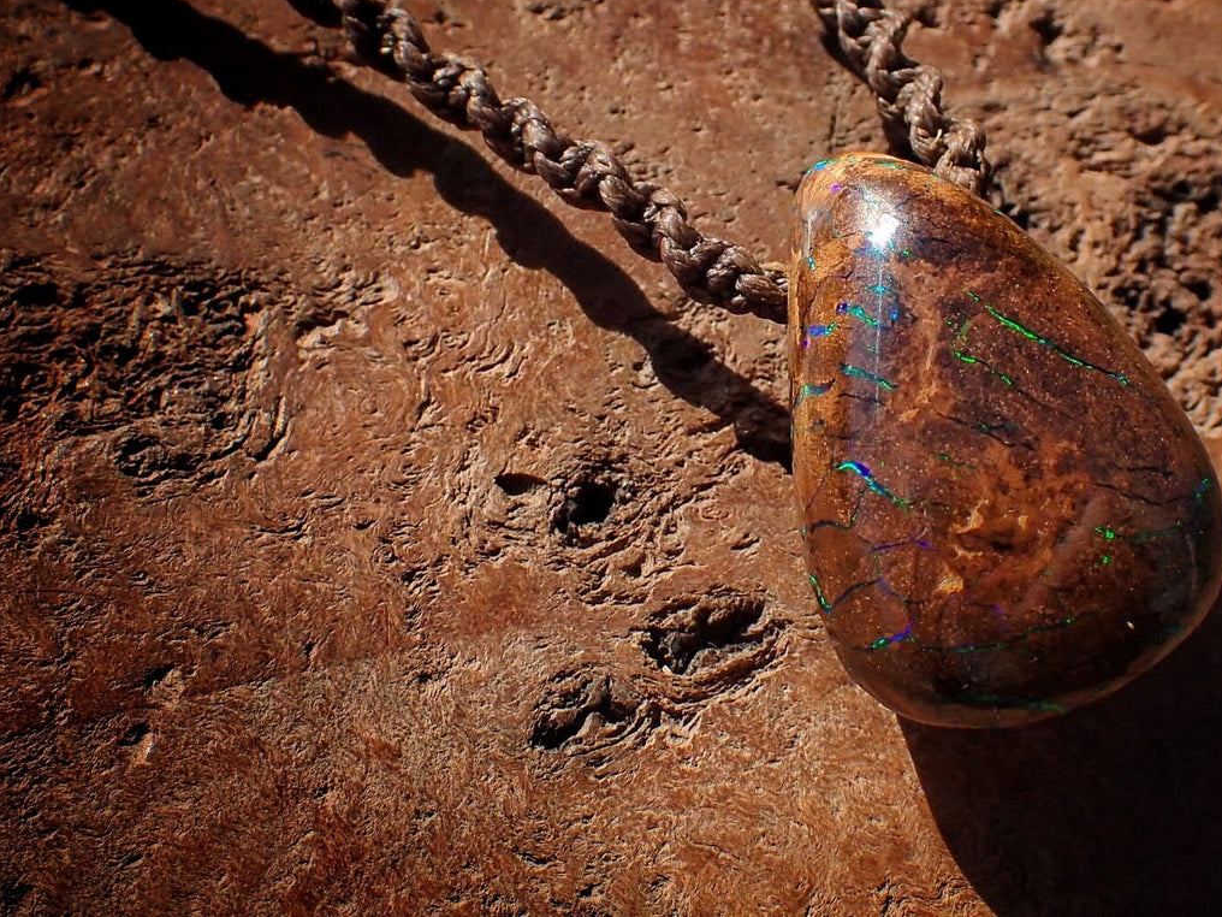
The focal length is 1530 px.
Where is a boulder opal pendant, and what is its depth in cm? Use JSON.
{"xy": [983, 462], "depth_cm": 8.0}
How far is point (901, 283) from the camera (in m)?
0.083
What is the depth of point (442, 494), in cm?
9.1
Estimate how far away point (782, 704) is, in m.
0.087
